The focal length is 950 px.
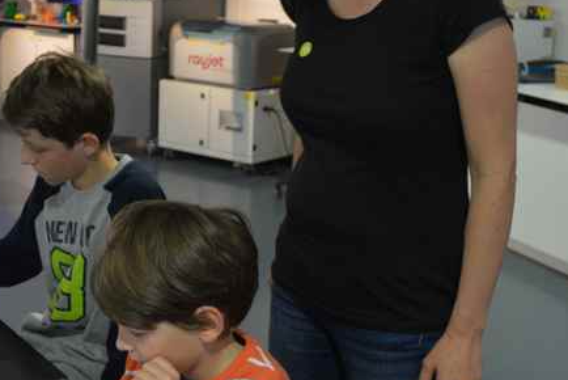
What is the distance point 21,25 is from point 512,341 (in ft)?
17.9

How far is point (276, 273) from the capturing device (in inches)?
65.0

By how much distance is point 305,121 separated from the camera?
1514 millimetres

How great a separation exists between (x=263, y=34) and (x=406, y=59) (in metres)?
5.39

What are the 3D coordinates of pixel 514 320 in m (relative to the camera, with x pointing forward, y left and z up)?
(4.11, -0.99, -0.56)

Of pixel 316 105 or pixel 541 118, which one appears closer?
pixel 316 105

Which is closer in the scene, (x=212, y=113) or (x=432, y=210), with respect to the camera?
(x=432, y=210)

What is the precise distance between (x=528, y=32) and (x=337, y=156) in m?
4.28

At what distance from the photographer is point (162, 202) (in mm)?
1300

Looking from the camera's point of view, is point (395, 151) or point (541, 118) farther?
point (541, 118)

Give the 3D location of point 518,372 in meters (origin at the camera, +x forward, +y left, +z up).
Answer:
(3.57, -0.88, -0.68)

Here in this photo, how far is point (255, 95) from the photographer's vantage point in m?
6.59

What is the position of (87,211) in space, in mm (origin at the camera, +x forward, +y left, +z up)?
(1916, 401, -44)

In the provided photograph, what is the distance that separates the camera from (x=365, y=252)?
1456mm

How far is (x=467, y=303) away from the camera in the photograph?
4.62 feet

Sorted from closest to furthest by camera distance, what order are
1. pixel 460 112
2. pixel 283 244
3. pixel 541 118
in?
pixel 460 112 → pixel 283 244 → pixel 541 118

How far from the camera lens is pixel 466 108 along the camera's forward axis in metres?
1.35

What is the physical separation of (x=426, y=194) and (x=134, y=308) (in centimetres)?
48

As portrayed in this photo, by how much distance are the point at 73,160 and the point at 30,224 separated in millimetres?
201

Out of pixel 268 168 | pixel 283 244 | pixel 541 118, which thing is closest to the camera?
pixel 283 244

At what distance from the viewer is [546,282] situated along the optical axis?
15.2ft

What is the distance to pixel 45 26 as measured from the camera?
7704 millimetres

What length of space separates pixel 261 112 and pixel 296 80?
514 cm
